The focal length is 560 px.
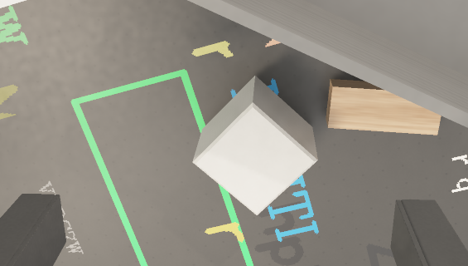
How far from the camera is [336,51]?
15.8 centimetres

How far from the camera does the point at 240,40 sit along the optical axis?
229 mm

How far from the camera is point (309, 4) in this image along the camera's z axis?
212 mm

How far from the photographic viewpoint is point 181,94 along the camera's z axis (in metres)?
0.240

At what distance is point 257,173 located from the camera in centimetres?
21.5

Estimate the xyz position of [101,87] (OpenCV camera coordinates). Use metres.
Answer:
(-0.057, -0.019, 0.241)

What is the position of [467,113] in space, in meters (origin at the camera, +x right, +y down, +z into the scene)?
(0.068, -0.006, 0.161)

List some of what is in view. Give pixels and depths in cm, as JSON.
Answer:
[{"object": "block", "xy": [376, 110], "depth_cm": 22.7}, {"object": "cube", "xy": [256, 146], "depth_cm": 21.0}]

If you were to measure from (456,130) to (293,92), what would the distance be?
73mm

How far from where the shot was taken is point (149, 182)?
0.259 metres

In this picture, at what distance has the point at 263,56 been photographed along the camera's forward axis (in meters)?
0.231

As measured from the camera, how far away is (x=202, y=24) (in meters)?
0.227
